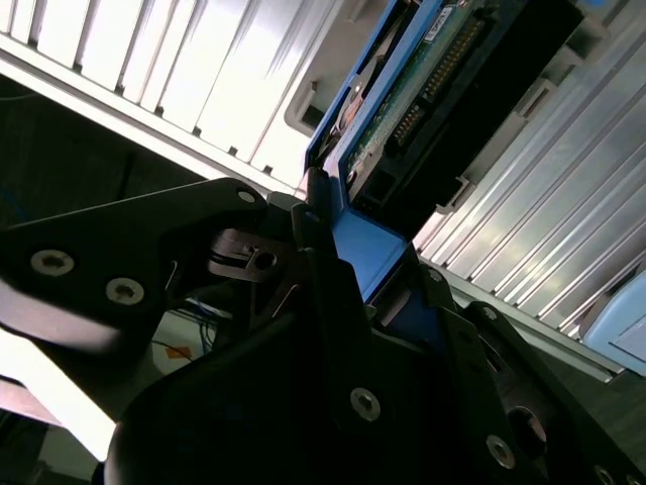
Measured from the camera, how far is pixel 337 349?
0.238 feet

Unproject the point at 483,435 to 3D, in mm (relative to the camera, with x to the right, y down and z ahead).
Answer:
(29, 35, 71)

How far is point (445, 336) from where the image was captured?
0.094m

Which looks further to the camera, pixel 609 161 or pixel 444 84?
pixel 609 161

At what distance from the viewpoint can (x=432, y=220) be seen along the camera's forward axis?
451 mm

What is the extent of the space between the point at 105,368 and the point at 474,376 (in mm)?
72

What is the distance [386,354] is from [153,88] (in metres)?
0.379

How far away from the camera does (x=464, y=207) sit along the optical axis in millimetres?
443

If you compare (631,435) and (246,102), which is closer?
(246,102)

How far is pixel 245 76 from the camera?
1.228 ft

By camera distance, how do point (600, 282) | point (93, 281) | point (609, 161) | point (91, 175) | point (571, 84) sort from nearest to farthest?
point (93, 281) → point (571, 84) → point (609, 161) → point (600, 282) → point (91, 175)

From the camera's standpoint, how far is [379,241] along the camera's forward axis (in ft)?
0.432

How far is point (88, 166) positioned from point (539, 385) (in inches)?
56.43

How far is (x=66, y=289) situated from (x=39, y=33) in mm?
407

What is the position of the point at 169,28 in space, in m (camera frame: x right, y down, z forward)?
(-0.137, -0.189, 0.353)

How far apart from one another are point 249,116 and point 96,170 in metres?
1.092

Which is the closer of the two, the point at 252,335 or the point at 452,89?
the point at 252,335

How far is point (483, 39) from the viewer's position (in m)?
0.109

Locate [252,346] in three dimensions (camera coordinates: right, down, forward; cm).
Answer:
(-1.3, 2.0, 7.4)

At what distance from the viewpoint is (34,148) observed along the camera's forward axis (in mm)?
1233

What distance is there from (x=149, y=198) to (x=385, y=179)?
0.071 meters

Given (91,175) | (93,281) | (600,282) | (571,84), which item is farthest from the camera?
(91,175)

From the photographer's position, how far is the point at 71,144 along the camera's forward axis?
1.226m
